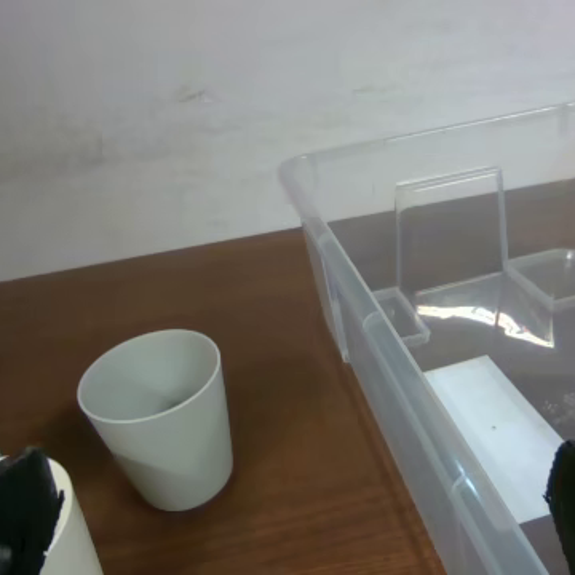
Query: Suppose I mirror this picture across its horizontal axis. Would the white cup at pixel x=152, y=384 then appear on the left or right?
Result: left
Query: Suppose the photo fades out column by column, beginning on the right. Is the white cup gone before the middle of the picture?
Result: no
